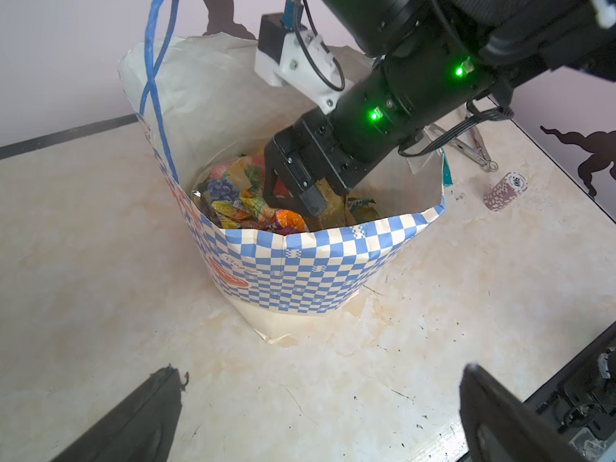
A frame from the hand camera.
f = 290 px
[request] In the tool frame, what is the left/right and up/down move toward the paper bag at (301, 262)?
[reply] 1 centimeter left and 5 centimeters down
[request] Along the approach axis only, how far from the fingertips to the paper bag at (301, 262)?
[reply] 13 centimeters
